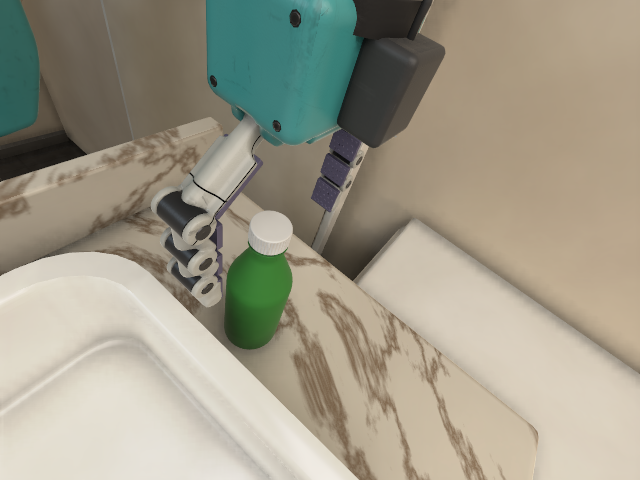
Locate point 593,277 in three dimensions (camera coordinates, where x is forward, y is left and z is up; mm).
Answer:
(464, -416, -57)

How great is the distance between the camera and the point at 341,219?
72.3cm

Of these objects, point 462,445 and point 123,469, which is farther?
point 462,445

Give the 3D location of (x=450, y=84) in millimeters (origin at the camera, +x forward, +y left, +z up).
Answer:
(446, -191, 227)

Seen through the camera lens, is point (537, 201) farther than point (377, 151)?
No

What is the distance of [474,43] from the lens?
0.405 meters

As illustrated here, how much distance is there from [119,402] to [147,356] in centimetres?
4.2

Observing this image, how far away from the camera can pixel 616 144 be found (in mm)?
373

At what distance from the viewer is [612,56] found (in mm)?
338

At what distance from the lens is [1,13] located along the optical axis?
441 millimetres

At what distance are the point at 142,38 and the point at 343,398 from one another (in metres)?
0.854

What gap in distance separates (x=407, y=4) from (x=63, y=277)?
0.258 meters

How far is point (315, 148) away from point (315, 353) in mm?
364

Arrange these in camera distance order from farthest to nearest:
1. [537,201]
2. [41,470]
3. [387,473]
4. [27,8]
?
[27,8], [537,201], [387,473], [41,470]

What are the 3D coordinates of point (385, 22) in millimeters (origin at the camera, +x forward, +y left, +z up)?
(97, -21, 69)

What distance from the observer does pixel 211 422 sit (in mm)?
278

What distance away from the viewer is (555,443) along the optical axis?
0.386 metres

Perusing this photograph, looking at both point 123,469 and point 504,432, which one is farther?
point 504,432

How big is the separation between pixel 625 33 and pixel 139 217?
1.988ft

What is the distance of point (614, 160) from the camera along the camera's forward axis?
38.1cm

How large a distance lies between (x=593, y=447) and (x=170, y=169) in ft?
2.184

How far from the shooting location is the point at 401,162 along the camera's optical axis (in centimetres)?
55.5

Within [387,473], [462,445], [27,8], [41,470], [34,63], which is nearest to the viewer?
[41,470]
